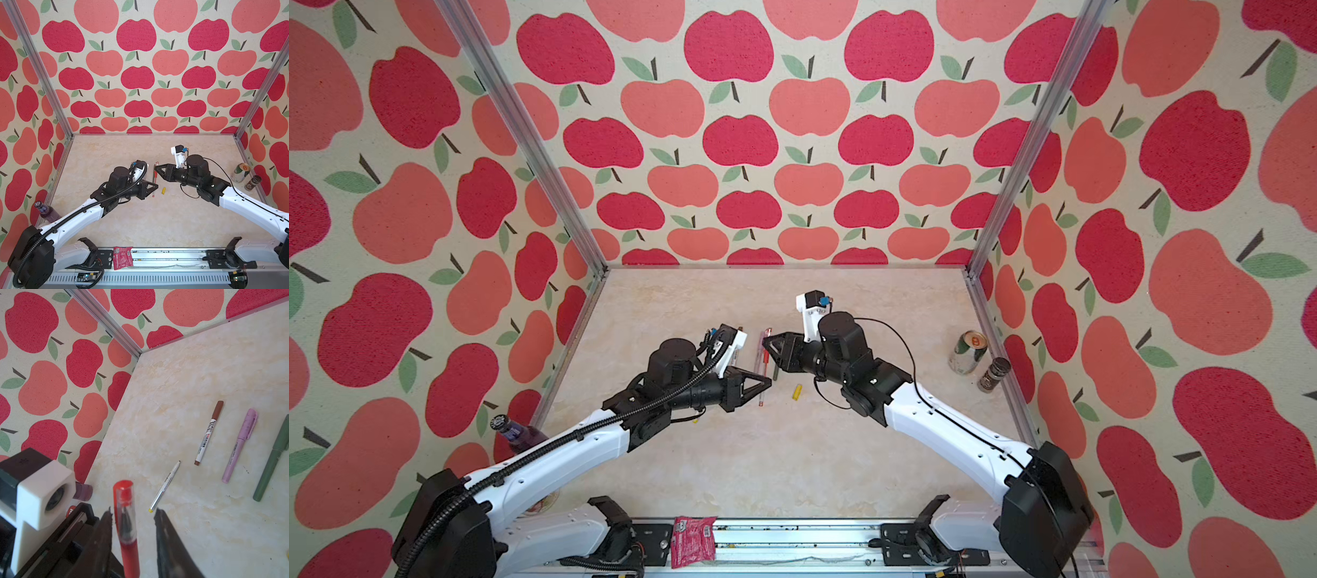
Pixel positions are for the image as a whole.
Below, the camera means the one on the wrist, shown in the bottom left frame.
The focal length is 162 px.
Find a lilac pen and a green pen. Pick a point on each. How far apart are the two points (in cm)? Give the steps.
Lilac pen: pixel (238, 446), depth ≈ 29.3 cm
Green pen: pixel (275, 458), depth ≈ 25.0 cm
Offset in the image plane ≈ 3.1 cm
Depth offset = 29.3 - 25.0 = 4.3 cm
Straight-line distance = √(offset in the image plane² + depth offset²) = √(3.1² + 4.3²) = 5.3 cm
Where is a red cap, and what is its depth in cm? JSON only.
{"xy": [123, 491], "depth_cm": 8.4}
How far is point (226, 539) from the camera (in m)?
0.261
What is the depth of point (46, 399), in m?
0.590
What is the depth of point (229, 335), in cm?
42.5
